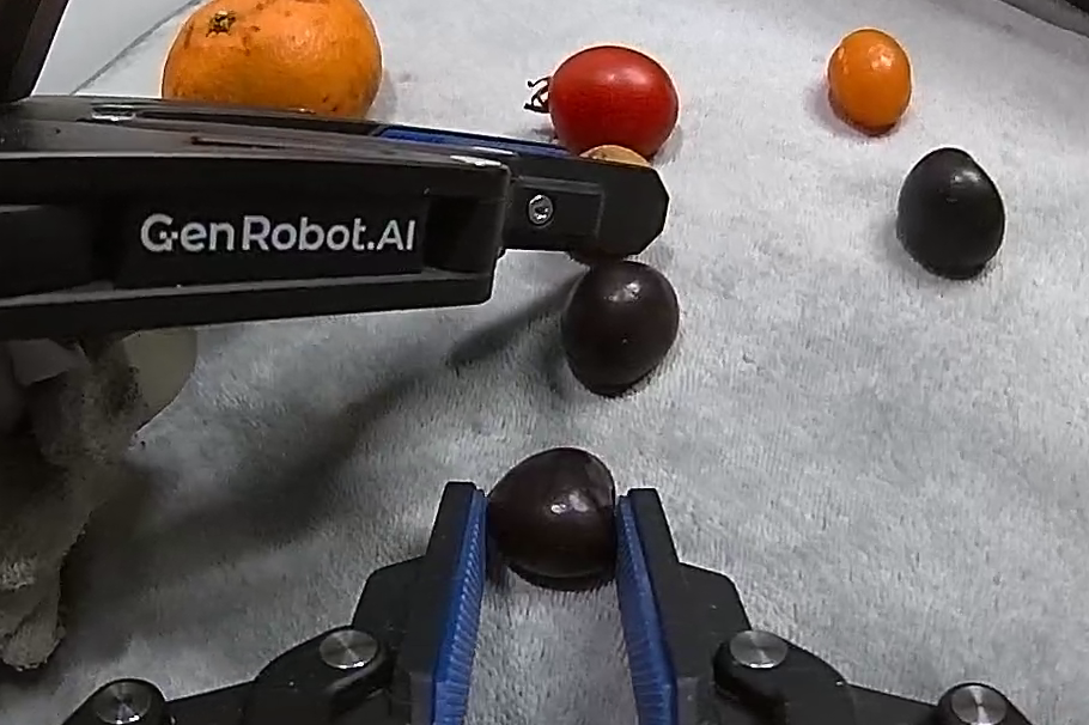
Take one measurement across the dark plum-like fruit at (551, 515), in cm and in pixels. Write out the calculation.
Physical size: about 2.5 cm
Edge pixels: (551, 450), (551, 589)
Apparent size = 589 - 450 = 139 px
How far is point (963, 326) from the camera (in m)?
0.14
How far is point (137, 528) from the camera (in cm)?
14.6
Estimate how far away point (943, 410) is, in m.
0.13
